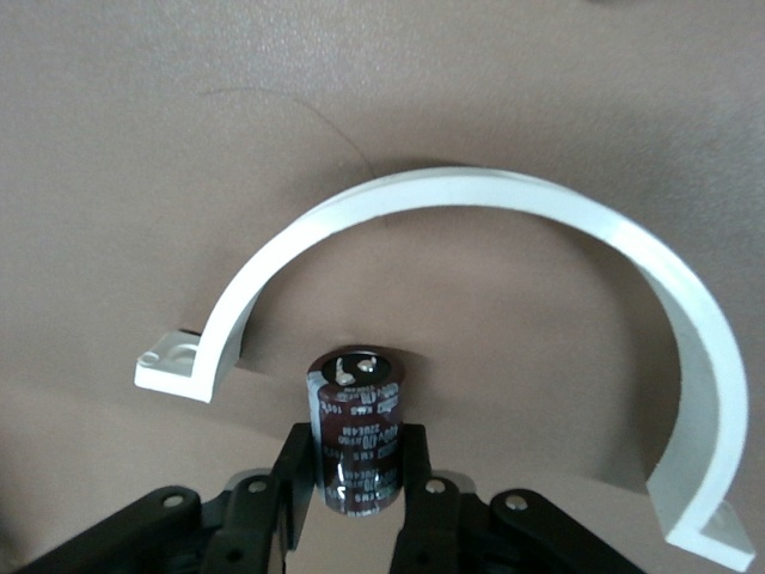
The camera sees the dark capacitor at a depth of 13 cm.
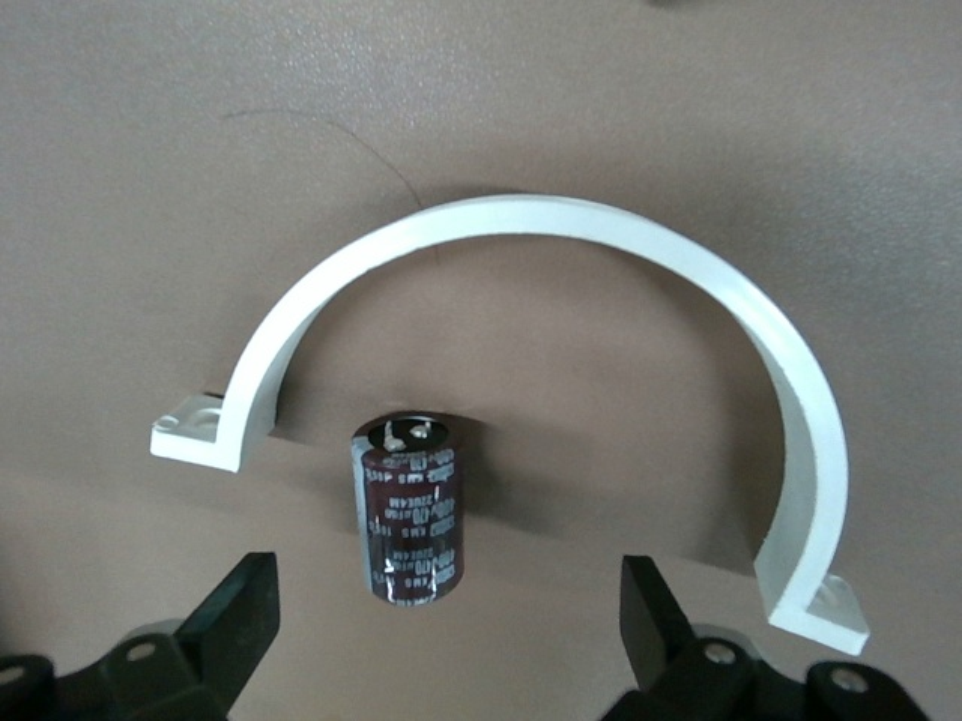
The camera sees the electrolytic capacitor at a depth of 15 cm.
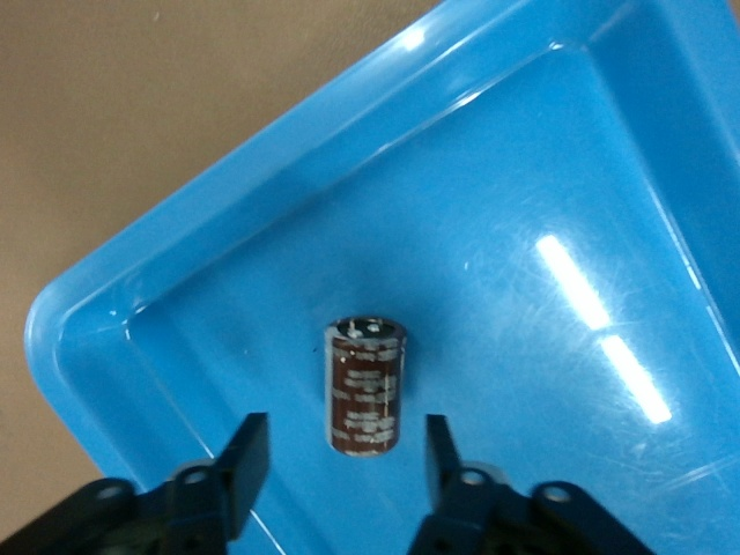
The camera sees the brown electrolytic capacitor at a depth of 15 cm.
